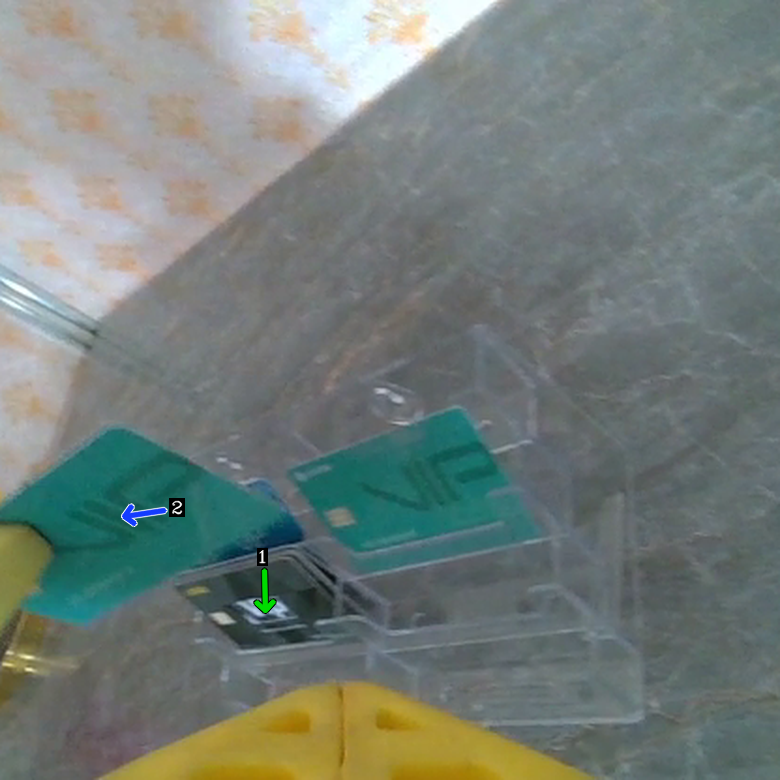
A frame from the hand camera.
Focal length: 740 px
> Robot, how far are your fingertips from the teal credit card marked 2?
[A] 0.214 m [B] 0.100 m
B
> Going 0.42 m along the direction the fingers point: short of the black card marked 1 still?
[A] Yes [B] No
B
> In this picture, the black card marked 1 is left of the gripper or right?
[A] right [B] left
B
